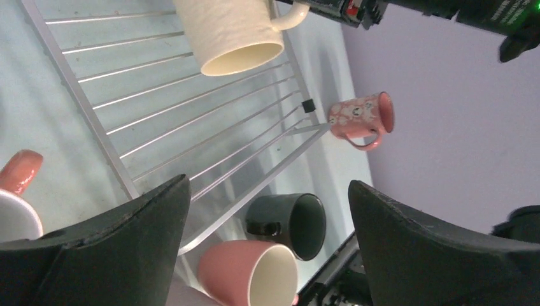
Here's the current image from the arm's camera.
Q1. Compared with the pink patterned mug seen at column 360, row 117, is the beige cup seen at column 233, row 30 closer to the camera or farther from it?
A1. Closer

Q2. What horizontal direction, left or right, takes the beige cup seen at column 233, row 30 to the pink patterned mug seen at column 360, row 117 in this picture?
A2. Right

Q3. Is the pink patterned mug seen at column 360, row 117 narrow enough for a 72mm grip? True or false?
A3. False

Q4. On the screen, to get to the beige cup seen at column 233, row 30, which vertical direction does the pink patterned mug seen at column 360, row 117 need to take?
A4. Up

